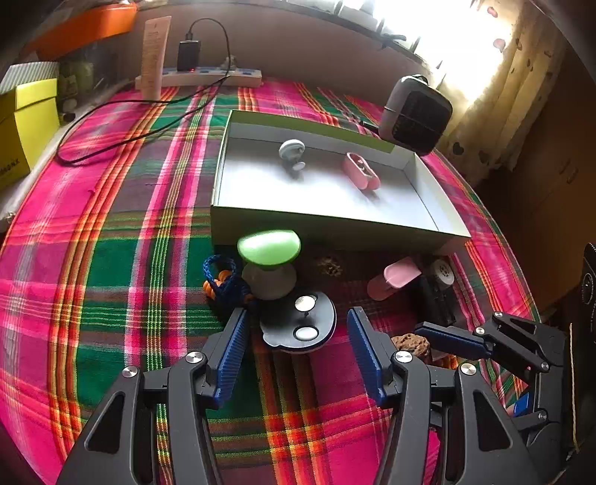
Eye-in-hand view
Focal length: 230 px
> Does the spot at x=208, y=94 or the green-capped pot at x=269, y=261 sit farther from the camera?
the spot at x=208, y=94
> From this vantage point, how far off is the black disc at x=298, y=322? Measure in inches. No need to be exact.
~4 inches
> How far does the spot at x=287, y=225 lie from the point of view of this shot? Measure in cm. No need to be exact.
~14 centimetres
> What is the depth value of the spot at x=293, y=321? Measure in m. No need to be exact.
~0.11 metres
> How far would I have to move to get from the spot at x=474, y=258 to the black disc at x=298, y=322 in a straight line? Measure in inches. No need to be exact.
~10 inches
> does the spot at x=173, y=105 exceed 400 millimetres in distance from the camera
no
